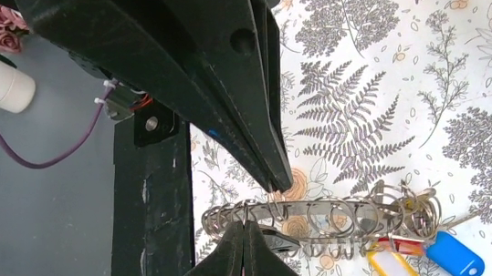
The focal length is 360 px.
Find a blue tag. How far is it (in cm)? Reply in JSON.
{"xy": [446, 252], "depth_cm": 24.8}
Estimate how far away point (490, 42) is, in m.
0.293
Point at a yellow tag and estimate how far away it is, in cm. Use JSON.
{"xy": [390, 265], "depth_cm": 28.3}
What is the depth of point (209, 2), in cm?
9.5
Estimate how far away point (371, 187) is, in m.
0.308
